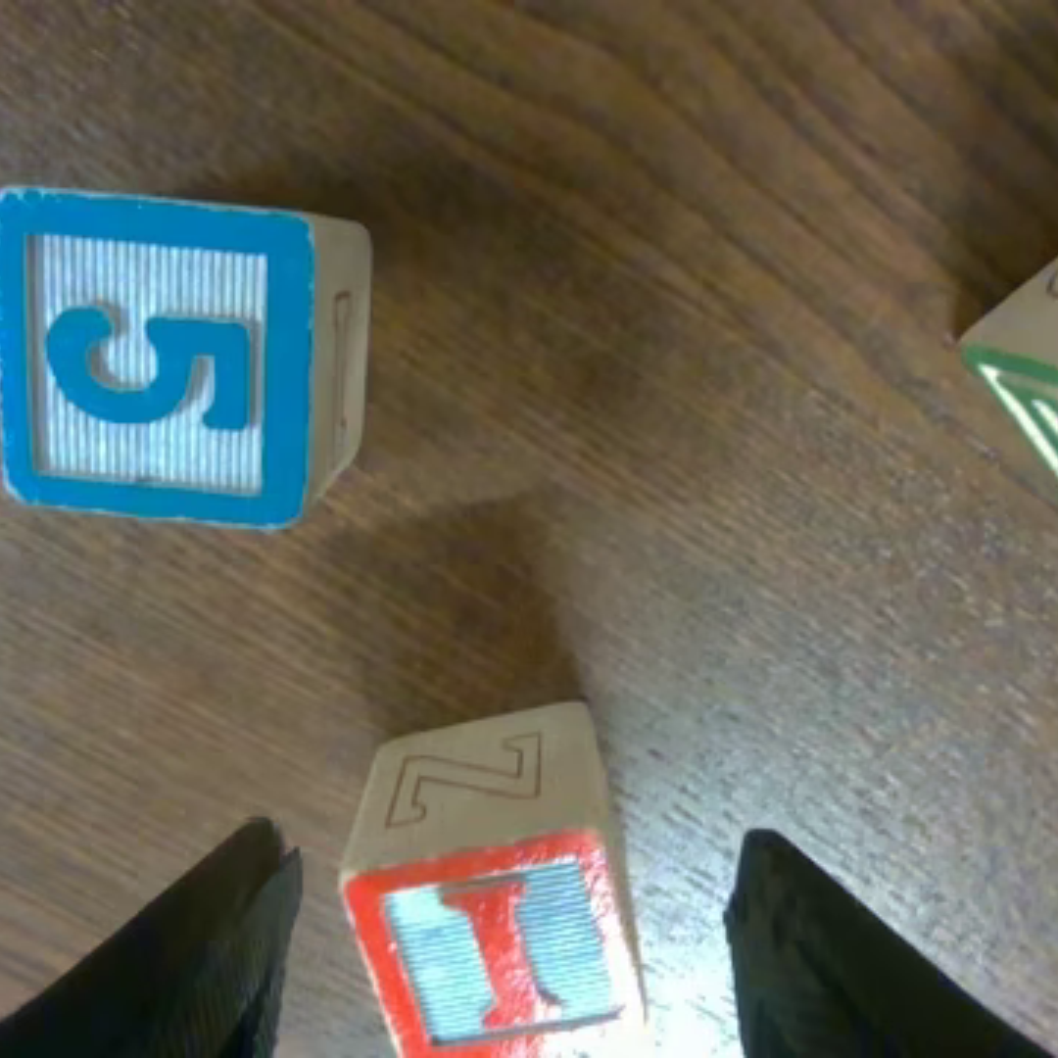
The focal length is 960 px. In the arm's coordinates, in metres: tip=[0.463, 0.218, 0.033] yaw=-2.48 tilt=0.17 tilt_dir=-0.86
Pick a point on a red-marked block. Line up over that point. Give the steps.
Red-marked block: at (492, 941)
Spot straight below the gripper: (506, 815)
Gap right in the image: about -0.002 m
Gap up in the image: about -0.014 m
Image right, in the arm's axes = (cos(yaw), sin(yaw)) = (cos(-2.48), sin(-2.48)) = (-0.789, -0.614)
Image up, in the arm's axes = (-sin(yaw), cos(yaw)) = (0.614, -0.789)
Move = gap right * image right + gap up * image up = -0.002 * (-0.789, -0.614) + (-0.014) * (0.614, -0.789) = (-0.007, 0.012) m
Target = tip + move = (0.463, 0.218) + (-0.007, 0.012) = (0.456, 0.230) m
Length of the move = sqrt((-0.007)^2 + 0.012^2) = 0.014 m
Lined up to begin with (within 0.02 m)? 0.014 < 0.02, so yes
